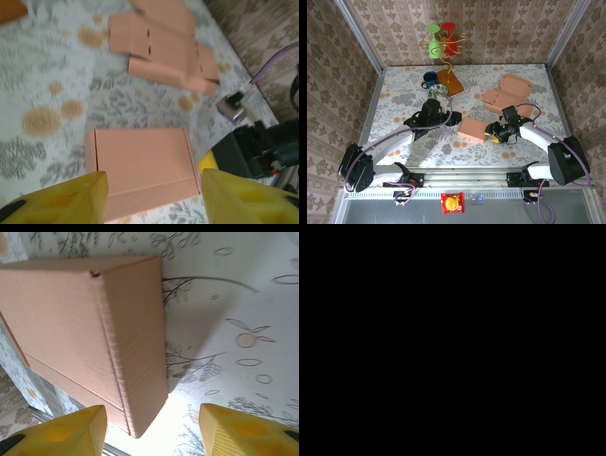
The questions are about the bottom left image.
- How far must the end effector travel sideways and vertically to aim directly at the box near <70, 325> (centimetres)?
= 4.2 left / 4.1 up
- Tell me how much farther the gripper must advance to line up with the box near <70, 325>. (Unit: centimetres) Number only.
= 2.0
